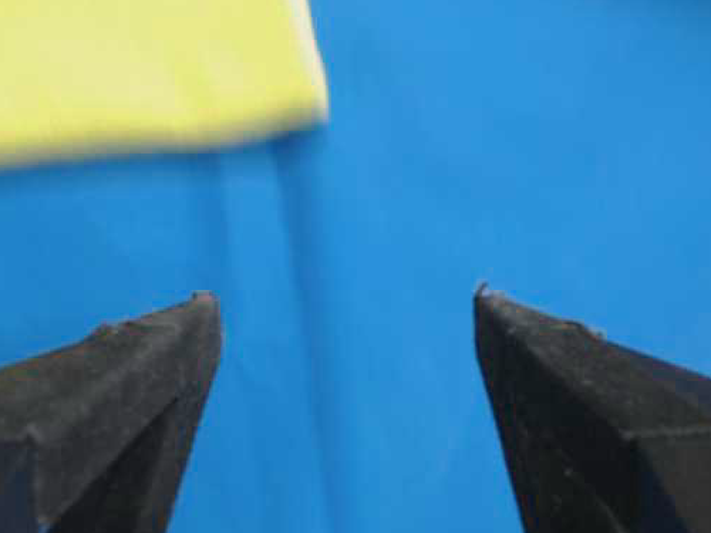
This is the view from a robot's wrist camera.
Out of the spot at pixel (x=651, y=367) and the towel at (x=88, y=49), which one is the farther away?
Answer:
The towel at (x=88, y=49)
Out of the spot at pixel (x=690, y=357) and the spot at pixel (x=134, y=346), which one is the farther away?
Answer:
The spot at pixel (x=690, y=357)
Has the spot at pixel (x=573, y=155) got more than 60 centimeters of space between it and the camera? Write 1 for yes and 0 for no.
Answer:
0
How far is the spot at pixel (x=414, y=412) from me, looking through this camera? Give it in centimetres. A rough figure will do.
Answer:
30 centimeters
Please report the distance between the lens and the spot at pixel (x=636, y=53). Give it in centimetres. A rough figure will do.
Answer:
33 centimeters
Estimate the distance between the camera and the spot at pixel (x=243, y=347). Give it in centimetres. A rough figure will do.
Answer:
29 centimeters
